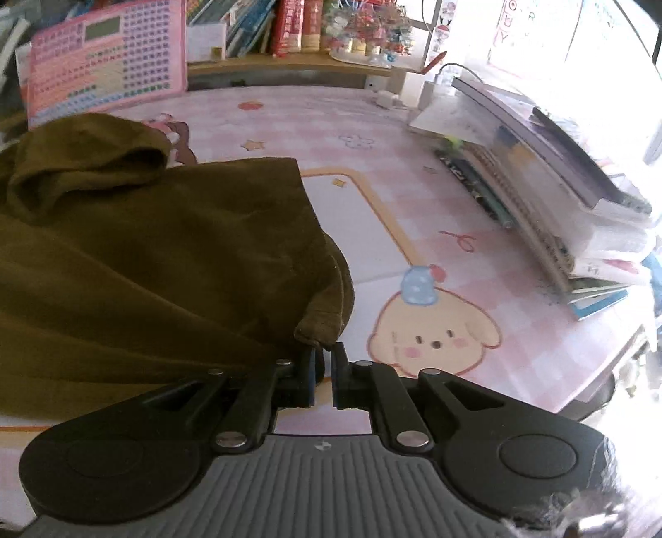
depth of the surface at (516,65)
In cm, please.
Around 74.0cm.
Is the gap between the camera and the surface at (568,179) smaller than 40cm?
Yes.
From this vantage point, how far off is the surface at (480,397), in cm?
It's roughly 7.0cm from the lens.
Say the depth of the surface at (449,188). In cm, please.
That's 31.3cm.
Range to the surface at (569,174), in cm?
The camera is 16.6cm from the surface at (569,174).
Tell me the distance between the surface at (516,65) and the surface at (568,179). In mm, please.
Estimated: 1028mm.
